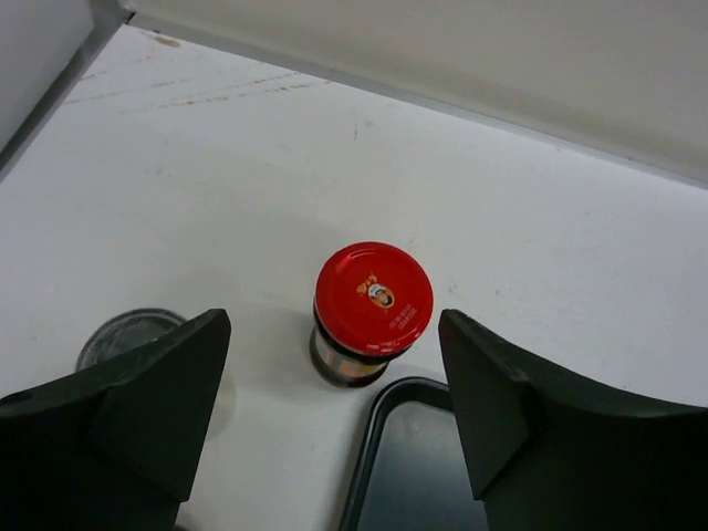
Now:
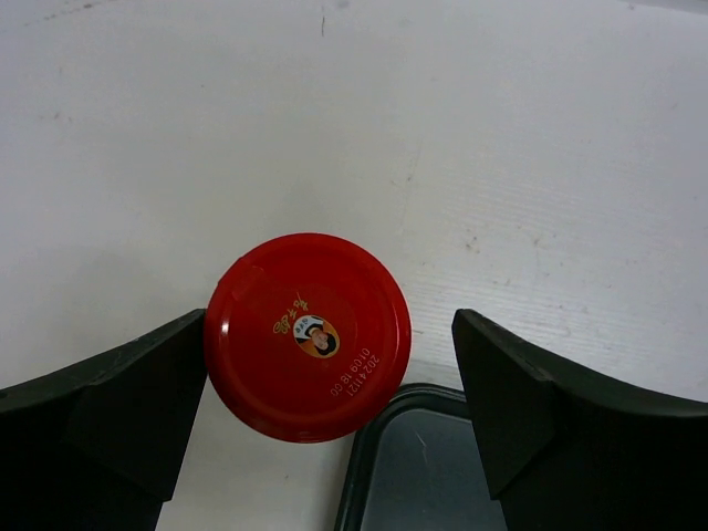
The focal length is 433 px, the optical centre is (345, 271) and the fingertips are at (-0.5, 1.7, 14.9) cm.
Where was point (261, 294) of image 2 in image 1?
[347, 270]
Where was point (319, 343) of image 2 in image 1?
[383, 299]
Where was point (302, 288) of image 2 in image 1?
[374, 269]
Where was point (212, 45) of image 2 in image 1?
[277, 138]
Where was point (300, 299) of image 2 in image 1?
[372, 275]
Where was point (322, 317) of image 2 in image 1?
[385, 286]
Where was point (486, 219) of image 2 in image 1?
[463, 274]
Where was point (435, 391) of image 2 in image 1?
[426, 382]
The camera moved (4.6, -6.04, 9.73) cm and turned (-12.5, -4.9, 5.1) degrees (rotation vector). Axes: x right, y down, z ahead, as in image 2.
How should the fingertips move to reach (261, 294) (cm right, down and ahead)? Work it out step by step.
Same point in image 1: (347, 270)
Lens distortion: small
Corrected for the turn = (347, 270) rotated by (12.5, 4.9, -5.1) degrees = (380, 172)
Disparity in y = 172 - 294 = -122 px
Pixels from centre = 172 - 271 = -99 px
Depth = (focal length · move down - pixels from centre · move ahead) / disparity = (433 · (-6.04) - (-99) · 9.73) / (-122) = (-2615.32 - (-963.27)) / (-122) = -1652.05 / (-122) = 13.5 cm
Right of the camera = (x - centre x) · depth / focal length = (261 - 345) · 13.5 / 433 = -2.6 cm
Down from the camera = (y - centre y) · depth / focal length = (294 - 271) · 13.5 / 433 = 0.7 cm
Offset = (right, down, depth) - fingertips = (-2.6, 0.7, 13.5) - (-0.5, 1.7, 14.9) = (-2.1, -1.0, -1.4) cm
Would closing now pinch that exact spot? maybe
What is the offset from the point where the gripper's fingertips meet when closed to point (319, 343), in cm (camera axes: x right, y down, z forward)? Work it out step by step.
Same point in image 1: (383, 299)
Lens distortion: small
Corrected for the turn = (383, 299) rotated by (12.5, 4.9, -5.1) degrees = (420, 199)
Disparity in y = 199 - 343 = -144 px
Pixels from centre = 199 - 271 = -72 px
Depth = (focal length · move down - pixels from centre · move ahead) / disparity = (433 · (-6.04) - (-72) · 9.73) / (-144) = (-2615.32 - (-700.56)) / (-144) = -1914.76 / (-144) = 13.3 cm
Right of the camera = (x - centre x) · depth / focal length = (319 - 345) · 13.3 / 433 = -0.8 cm
Down from the camera = (y - centre y) · depth / focal length = (343 - 271) · 13.3 / 433 = 2.2 cm
Offset = (right, down, depth) - fingertips = (-0.8, 2.2, 13.3) - (-0.5, 1.7, 14.9) = (-0.3, 0.5, -1.6) cm
Would closing now pinch that exact spot? yes
